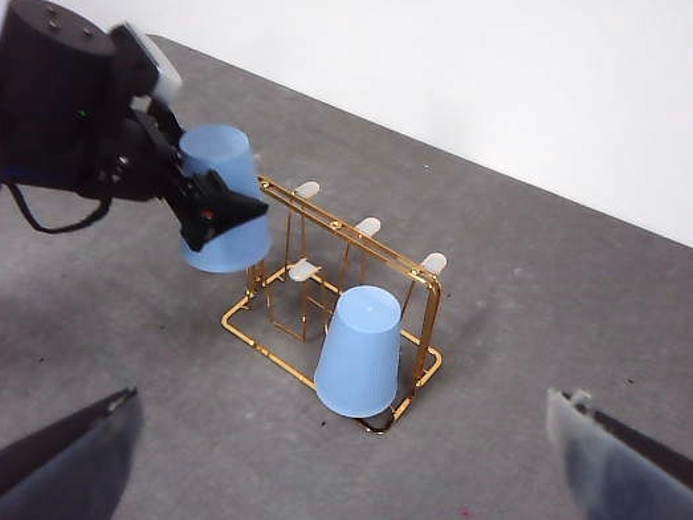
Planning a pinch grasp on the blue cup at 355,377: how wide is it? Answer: Looks like 0.068 m.
